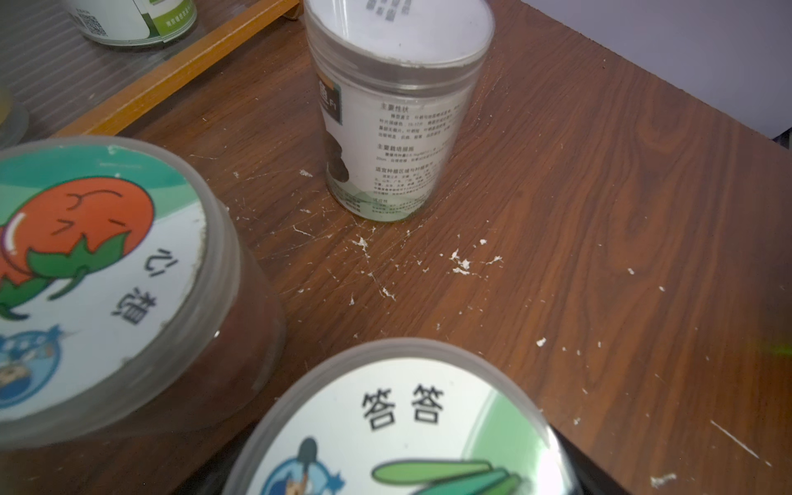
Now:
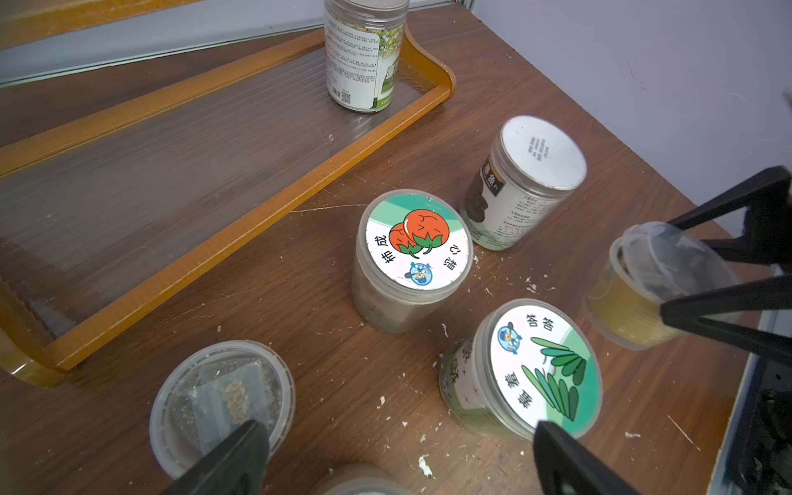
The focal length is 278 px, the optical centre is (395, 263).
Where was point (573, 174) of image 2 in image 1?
[466, 35]
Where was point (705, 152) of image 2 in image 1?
[682, 12]
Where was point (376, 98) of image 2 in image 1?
[147, 15]
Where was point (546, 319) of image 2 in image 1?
[422, 392]
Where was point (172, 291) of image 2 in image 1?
out of view
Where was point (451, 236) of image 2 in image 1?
[157, 227]
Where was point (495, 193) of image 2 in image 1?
[338, 117]
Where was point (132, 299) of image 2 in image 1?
out of view
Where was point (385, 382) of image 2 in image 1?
out of view
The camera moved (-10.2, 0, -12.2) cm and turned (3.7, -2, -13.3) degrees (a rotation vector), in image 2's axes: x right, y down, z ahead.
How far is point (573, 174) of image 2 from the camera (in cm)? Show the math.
In image 1: (466, 35)
Lens distortion: small, but non-square pixels can throw off triangulation
Depth ≈ 24.2 cm
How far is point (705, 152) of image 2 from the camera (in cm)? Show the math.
In image 1: (682, 12)
Lens distortion: small, but non-square pixels can throw off triangulation
Depth ≈ 44.4 cm
